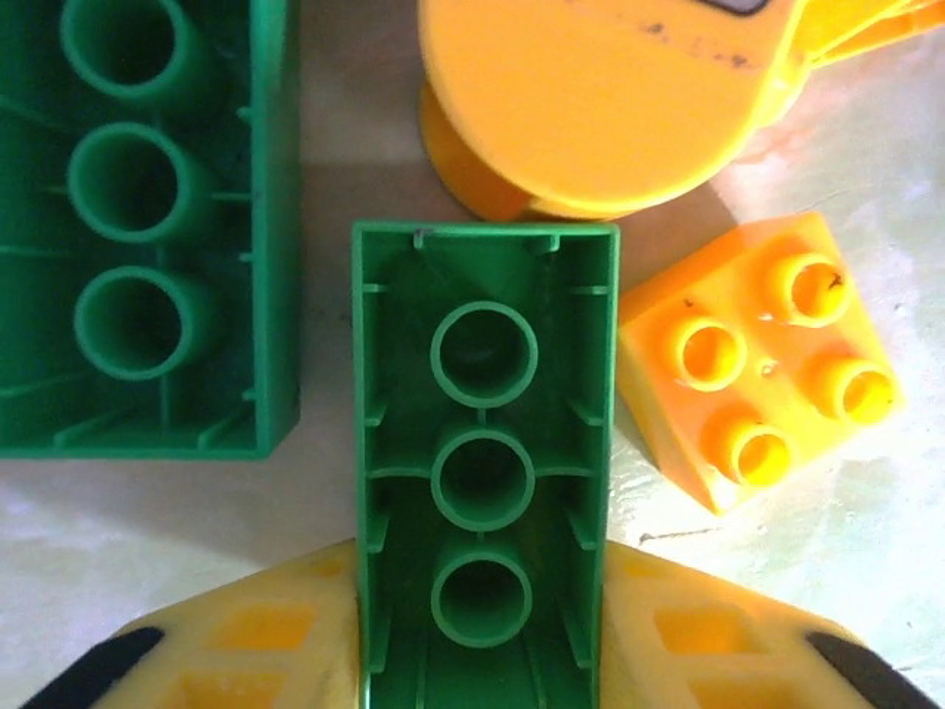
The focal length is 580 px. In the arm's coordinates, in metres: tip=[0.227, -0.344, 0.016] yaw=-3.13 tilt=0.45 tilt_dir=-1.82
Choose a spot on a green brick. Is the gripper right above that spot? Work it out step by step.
Green brick: at (483, 324)
Where the gripper would land: (479, 535)
Gap right in the image ≈ 0.000 m
Gap up in the image ≈ 0.035 m
Image right, in the arm's axes = (cos(yaw), sin(yaw)) = (cos(-3.13), sin(-3.13)) = (-1.000, -0.012)
Image up, in the arm's axes = (-sin(yaw), cos(yaw)) = (0.012, -1.000)
Move = gap right · image right + gap up · image up = 0.000 · (-1.000, -0.012) + 0.035 · (0.012, -1.000) = (0.000, -0.035) m
Goal = tip + move = (0.227, -0.344) + (0.000, -0.035) = (0.227, -0.379) m
Distance to move = √(0.000² + (-0.035)²) = 0.035 m
Lined up (within 0.02 m)? 0.035 ≥ 0.02, so no
